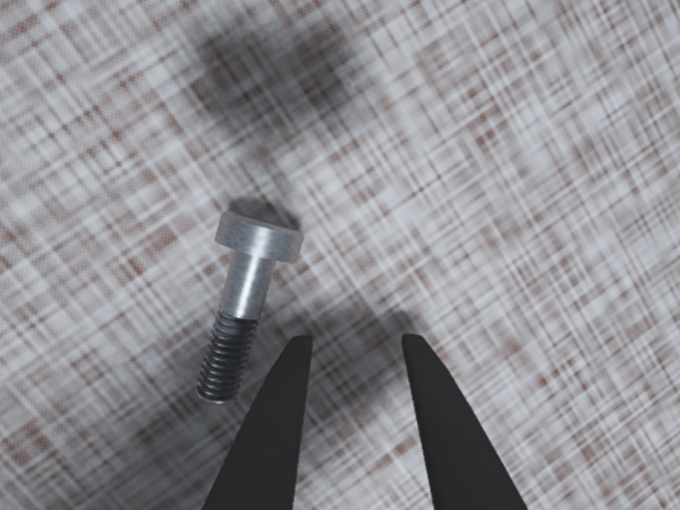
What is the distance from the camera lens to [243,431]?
10.6cm

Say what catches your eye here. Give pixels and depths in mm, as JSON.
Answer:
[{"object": "bolt", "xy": [242, 299], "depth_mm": 130}]

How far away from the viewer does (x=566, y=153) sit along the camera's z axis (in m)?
0.164

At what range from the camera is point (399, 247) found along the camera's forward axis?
0.521 ft

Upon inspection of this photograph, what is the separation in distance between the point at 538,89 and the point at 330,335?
13.9 centimetres

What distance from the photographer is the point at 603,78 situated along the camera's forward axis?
162mm

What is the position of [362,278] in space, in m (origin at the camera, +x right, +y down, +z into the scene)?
(0.010, 0.010, 0.158)

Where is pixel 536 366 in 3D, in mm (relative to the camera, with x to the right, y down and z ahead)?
(92, 52, 173)

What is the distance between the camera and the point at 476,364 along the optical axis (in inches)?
6.65

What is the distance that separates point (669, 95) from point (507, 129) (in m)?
0.081

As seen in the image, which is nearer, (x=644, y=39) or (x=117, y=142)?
(x=117, y=142)

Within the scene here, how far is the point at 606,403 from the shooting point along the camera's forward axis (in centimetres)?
18.0

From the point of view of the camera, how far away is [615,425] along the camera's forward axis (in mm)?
182

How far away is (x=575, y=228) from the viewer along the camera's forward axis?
0.551 feet

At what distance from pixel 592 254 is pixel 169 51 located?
0.198m

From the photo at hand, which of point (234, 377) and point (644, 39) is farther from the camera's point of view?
point (644, 39)

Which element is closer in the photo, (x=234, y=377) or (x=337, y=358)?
(x=234, y=377)

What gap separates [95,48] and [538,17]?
0.579 feet
